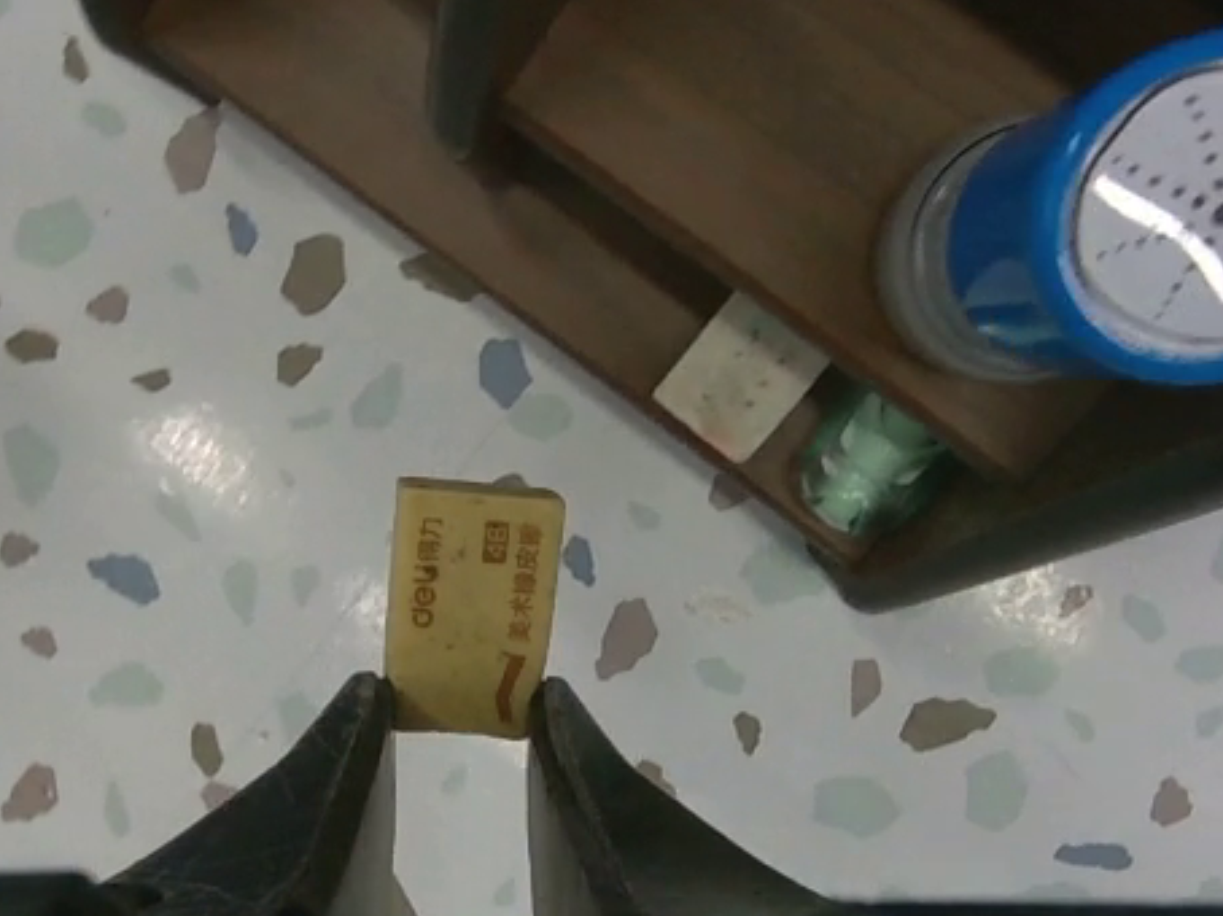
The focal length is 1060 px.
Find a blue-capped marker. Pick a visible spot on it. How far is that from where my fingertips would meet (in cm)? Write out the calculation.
Where the fingertips would meet: pixel (461, 696), depth ≈ 14.9 cm
Blue-capped marker: pixel (1140, 216), depth ≈ 8.4 cm
Forward = object depth − fingertip depth = 8.4 − 14.9 = -6.5 cm
Right of the fingertips ≈ 5.5 cm
Down from the fingertips ≈ -4.6 cm
Straight-line distance = √(forward² + right² + down²) = √((-6.5)² + 5.5² + (-4.6)²) = 9.7 cm
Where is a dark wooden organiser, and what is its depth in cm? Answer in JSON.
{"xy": [717, 109], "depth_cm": 14.7}
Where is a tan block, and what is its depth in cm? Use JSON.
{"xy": [464, 604], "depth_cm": 13.7}
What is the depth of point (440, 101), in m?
0.15
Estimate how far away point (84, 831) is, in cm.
27.8
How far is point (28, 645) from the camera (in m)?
0.27
